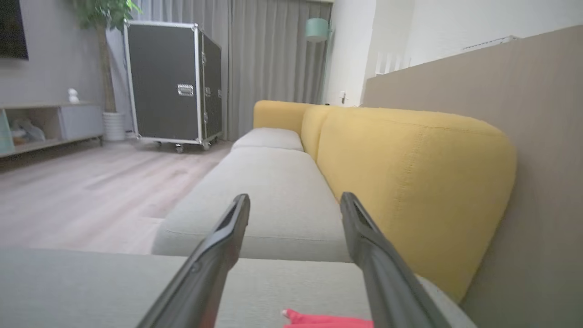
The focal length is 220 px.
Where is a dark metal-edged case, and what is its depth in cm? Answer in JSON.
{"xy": [173, 53], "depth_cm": 221.2}
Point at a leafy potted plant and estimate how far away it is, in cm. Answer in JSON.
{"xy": [102, 14], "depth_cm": 238.8}
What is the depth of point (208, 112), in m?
2.682
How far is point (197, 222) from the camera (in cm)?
59.5
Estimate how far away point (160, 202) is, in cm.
140.6
